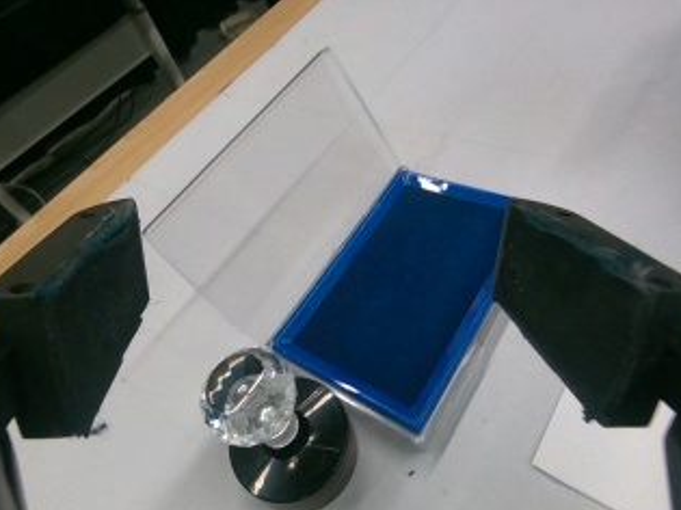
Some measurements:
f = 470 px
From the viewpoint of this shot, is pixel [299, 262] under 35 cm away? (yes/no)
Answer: Yes
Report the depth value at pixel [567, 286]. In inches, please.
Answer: Close to 3.5 in.
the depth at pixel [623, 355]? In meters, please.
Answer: Somewhere near 0.077 m.
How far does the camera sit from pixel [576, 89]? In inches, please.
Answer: Approximately 12.5 in.
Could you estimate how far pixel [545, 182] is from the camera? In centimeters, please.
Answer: About 27.5 cm from the camera.
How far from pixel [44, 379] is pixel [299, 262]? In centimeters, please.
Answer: It comes to 19.8 cm.
